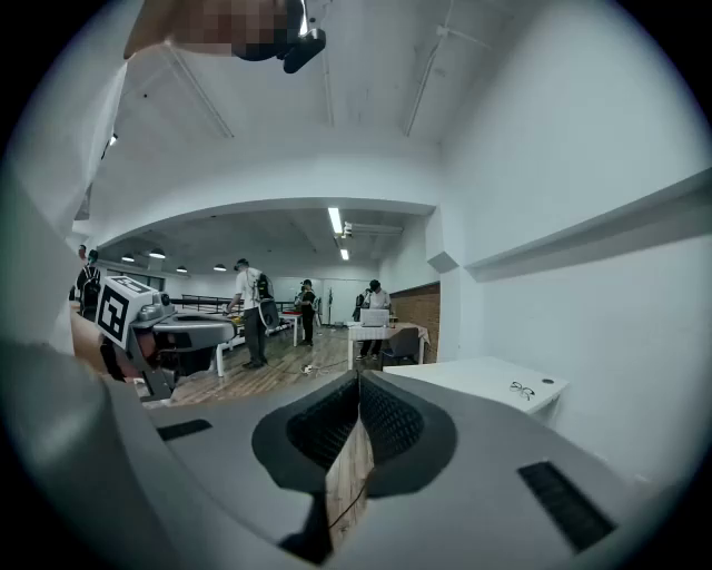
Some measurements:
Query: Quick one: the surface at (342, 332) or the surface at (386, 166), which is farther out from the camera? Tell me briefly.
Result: The surface at (342, 332) is farther.
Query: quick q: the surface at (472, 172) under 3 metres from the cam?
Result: Yep
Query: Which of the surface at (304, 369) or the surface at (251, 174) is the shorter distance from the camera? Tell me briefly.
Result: The closer one is the surface at (251, 174).
